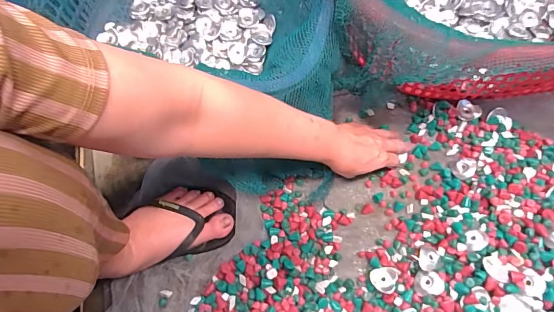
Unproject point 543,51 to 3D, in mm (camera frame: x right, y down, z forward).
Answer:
(298, -116, 434)

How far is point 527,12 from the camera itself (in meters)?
0.654

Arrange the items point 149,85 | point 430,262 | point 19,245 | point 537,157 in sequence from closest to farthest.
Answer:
point 19,245 → point 149,85 → point 430,262 → point 537,157

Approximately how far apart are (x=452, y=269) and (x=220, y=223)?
0.314 m

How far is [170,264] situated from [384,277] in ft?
0.970

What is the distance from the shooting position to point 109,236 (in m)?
0.361

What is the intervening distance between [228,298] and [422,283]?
0.253 m

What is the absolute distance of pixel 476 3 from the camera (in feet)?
2.193

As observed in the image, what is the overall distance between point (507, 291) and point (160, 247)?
0.435 metres

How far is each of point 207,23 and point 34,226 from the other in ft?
1.709

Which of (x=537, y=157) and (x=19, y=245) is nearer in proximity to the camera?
(x=19, y=245)

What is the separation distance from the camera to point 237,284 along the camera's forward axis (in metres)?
0.524

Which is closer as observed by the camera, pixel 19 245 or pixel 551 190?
pixel 19 245

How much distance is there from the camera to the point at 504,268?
48.1cm

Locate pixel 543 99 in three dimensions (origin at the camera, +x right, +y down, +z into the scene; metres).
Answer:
(0.395, -0.083, 0.575)

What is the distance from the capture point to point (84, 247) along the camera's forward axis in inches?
11.05

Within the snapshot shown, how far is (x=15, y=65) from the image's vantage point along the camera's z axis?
217 millimetres

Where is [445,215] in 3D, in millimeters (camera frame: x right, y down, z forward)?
(238, 84, 551)

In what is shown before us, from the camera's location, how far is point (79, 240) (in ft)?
0.892

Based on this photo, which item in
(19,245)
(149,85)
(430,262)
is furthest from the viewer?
(430,262)

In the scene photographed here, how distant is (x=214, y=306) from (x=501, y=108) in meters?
0.504

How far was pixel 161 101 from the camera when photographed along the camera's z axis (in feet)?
0.989
